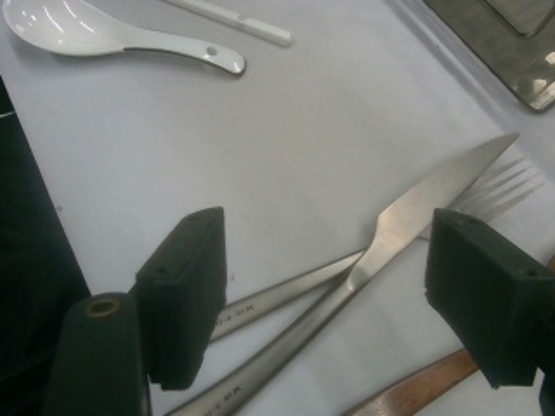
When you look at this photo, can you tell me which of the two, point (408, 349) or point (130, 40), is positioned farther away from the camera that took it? point (130, 40)
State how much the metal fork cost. The photo doesn't show what the fork cost, so I can't tell.
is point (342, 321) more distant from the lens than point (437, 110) no
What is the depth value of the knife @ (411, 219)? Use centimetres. about 18.7 centimetres
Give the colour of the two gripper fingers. Black
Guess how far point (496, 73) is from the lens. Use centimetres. about 23.0 centimetres
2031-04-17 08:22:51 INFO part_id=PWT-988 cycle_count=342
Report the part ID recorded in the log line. The part ID in the log line is PWT-988.
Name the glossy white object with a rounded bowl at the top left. A spoon
